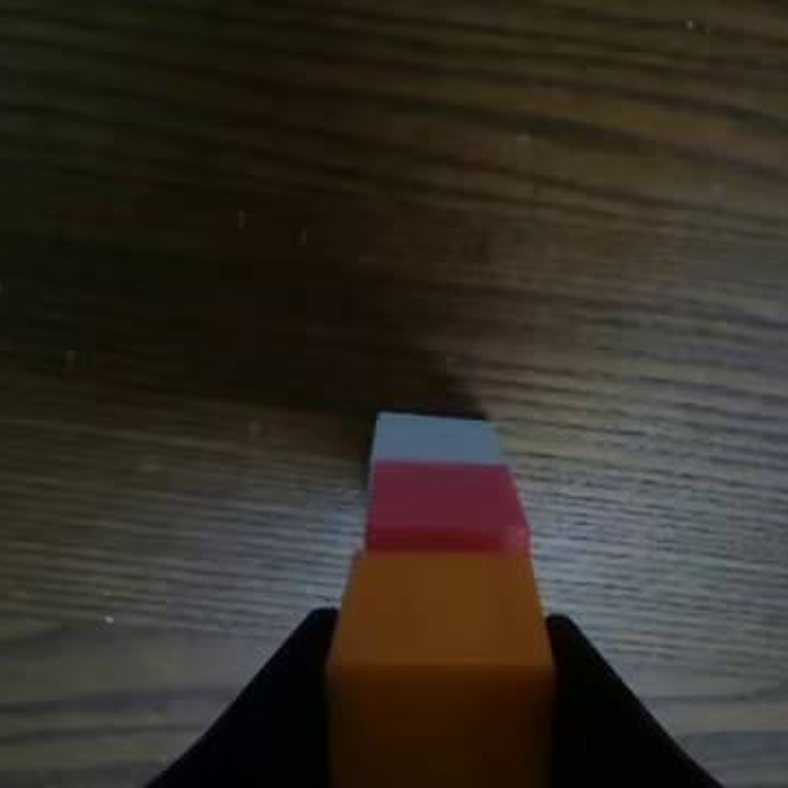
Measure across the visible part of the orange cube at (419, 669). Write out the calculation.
Physical size ≈ 2.5 cm
Edge pixels: (327, 669), (552, 669)
Apparent size = 552 - 327 = 225 px
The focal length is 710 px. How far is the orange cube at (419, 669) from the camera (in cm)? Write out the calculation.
Distance = focal length · physical size / apparent size = 710 · 2.5 / 225 = 7.9 cm
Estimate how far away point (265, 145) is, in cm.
14.3
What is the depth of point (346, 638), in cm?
8.4
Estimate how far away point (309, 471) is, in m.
0.162
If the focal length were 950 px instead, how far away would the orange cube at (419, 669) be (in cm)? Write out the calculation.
Distance = focal length · physical size / apparent size = 950 · 2.5 / 225 = 10.6 cm
